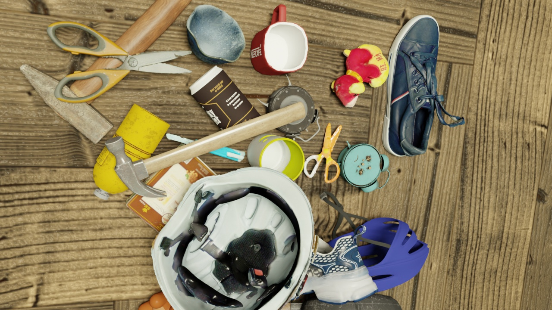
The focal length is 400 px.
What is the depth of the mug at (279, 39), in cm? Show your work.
Opposite edges: (280, 4), (280, 75)
True size parallel to the image plane ≈ 12.6 cm
Size in pixels = 75 - 4 = 71 px
Depth = focal length · true size / size in pixels = 400 · 12.6 / 71 = 71.0 cm
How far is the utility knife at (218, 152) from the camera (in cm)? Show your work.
Opposite edges: (166, 137), (244, 157)
True size parallel to the image plane ≈ 14.6 cm
Size in pixels = √((244 - 166)² + (157 - 137)²) = 81 px
Depth = focal length · true size / size in pixels = 400 · 14.6 / 81 = 72.1 cm
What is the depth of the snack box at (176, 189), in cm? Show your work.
Opposite edges: (199, 158), (140, 218)
True size parallel to the image plane ≈ 15.5 cm
Size in pixels = √((199 - 140)² + (218 - 158)²) = 84 px
Depth = focal length · true size / size in pixels = 400 · 15.5 / 84 = 73.8 cm
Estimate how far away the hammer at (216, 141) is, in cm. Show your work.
Opposite edges: (109, 150), (306, 112)
True size parallel to the image plane ≈ 33.9 cm
Size in pixels = √((306 - 109)² + (150 - 112)²) = 201 px
Depth = focal length · true size / size in pixels = 400 · 33.9 / 201 = 67.5 cm
